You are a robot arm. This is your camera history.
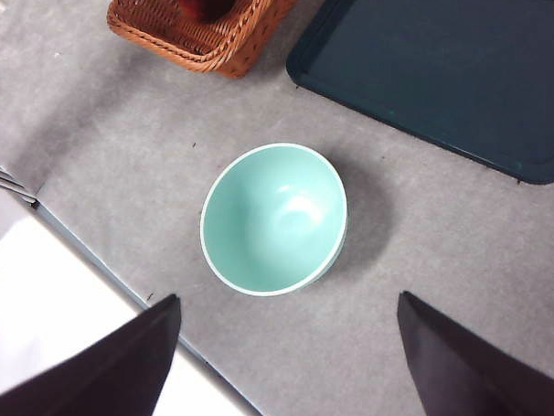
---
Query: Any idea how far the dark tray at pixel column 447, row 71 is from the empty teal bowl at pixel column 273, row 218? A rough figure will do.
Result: About 8 inches
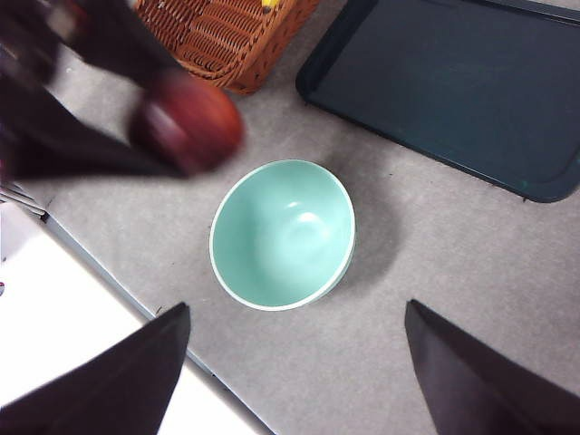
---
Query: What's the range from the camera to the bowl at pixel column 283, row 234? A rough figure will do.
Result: About 15 inches
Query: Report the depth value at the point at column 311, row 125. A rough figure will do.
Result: About 16 inches
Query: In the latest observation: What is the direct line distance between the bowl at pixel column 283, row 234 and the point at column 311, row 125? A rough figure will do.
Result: About 4 inches
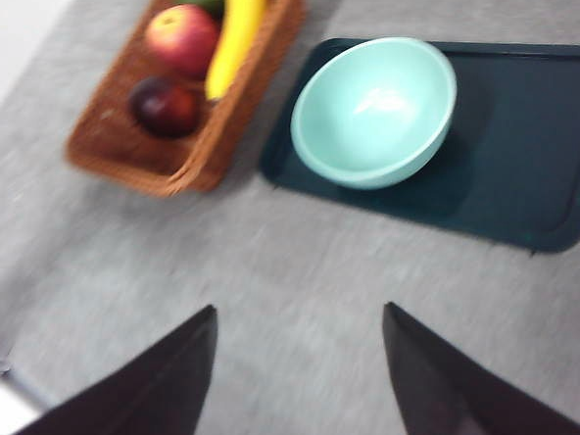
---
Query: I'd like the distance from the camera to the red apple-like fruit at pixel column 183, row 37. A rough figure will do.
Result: About 18 inches
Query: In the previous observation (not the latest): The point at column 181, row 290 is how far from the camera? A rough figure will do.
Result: About 15 inches
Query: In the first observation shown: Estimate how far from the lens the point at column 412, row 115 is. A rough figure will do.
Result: About 14 inches
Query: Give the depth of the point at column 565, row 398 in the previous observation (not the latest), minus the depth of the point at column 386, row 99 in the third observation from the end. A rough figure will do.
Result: -11 inches
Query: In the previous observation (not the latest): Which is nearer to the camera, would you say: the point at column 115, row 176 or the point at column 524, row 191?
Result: The point at column 115, row 176
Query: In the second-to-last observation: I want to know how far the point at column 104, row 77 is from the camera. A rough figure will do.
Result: About 21 inches
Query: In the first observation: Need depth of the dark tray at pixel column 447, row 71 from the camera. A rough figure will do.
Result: About 14 inches
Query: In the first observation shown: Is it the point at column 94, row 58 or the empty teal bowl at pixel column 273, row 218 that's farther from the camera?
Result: The point at column 94, row 58
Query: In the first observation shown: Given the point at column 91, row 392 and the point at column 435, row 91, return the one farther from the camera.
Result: The point at column 435, row 91
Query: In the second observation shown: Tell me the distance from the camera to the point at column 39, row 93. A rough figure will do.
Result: About 6 inches
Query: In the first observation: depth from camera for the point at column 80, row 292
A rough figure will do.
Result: About 17 inches
